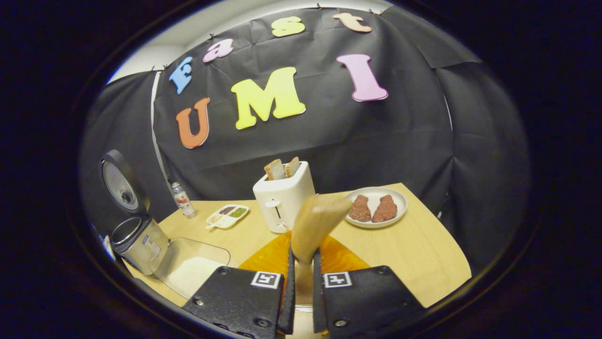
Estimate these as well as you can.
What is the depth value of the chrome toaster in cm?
not in frame
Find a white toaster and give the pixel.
column 283, row 195
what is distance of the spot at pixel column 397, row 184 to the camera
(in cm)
54.3 cm
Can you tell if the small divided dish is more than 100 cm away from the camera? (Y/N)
N
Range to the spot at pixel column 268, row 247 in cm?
11.1 cm
